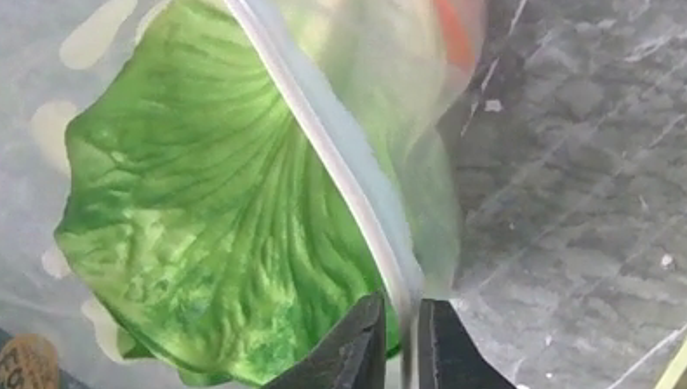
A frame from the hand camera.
The spot at pixel (574, 349) sits 356 mm from the camera.
Comparing the spot at pixel (157, 214) with the spot at pixel (677, 99), the nearer to the camera is the spot at pixel (157, 214).
The spot at pixel (188, 374) lies at roughly 219 mm from the camera.
Comparing how far the spot at pixel (576, 342) and the spot at pixel (77, 141) are from the camera, the farther is the spot at pixel (576, 342).
The spot at pixel (207, 115) sits 221 mm from the camera.
Straight-line distance, the spot at pixel (77, 141) to the spot at pixel (677, 99): 258 mm.
The estimated distance from the spot at pixel (576, 342) to the spot at pixel (157, 214) is 226 mm.
Measured in 3D, the distance from the spot at pixel (188, 374) to the spot at pixel (574, 349) is 210 mm.
